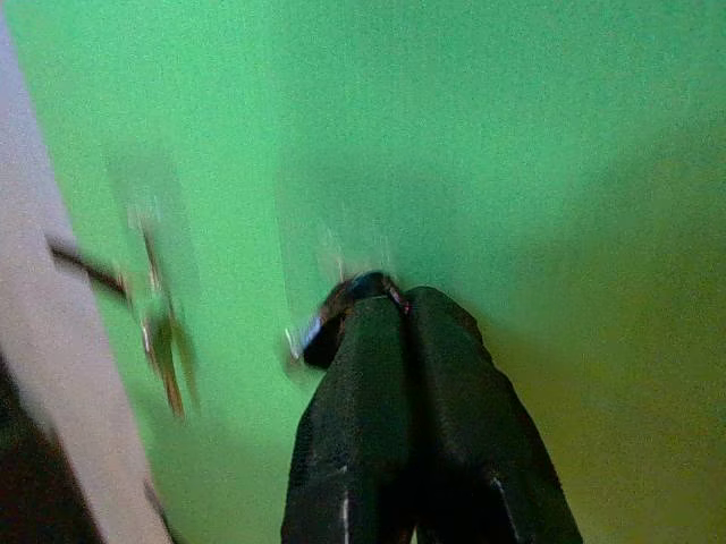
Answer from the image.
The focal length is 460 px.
Q: If I'm looking through this camera, how far away is the spot at 302,43, in cm? Answer in a sentence.
A: The spot at 302,43 is at a depth of 9.5 cm.
Q: Where along the depth axis is the spot at 108,215, counting from the camera, in cm? Answer in a sentence.
A: From where the picture was taken, the spot at 108,215 is about 19.3 cm away.
Q: What's the distance to the spot at 242,268 from the camera position, in cm? Answer in a sentence.
A: The camera sees the spot at 242,268 at a depth of 13.9 cm.
Q: Could you estimate how far the spot at 314,213 is from the camera, in cm? Answer in a sentence.
A: The spot at 314,213 sits 11.1 cm from the camera.
Q: Distance of the spot at 221,388 from the lens, in cm? Answer in a sentence.
A: From where the picture was taken, the spot at 221,388 is about 17.8 cm away.
Q: How far does the camera sit from the spot at 331,329, in cm? Answer in a sentence.
A: In this image, the depth of the spot at 331,329 is roughly 11.1 cm.
Q: distance from camera to the spot at 50,156, in cm? Answer in a sentence.
A: From the lens, the spot at 50,156 is about 21.6 cm away.
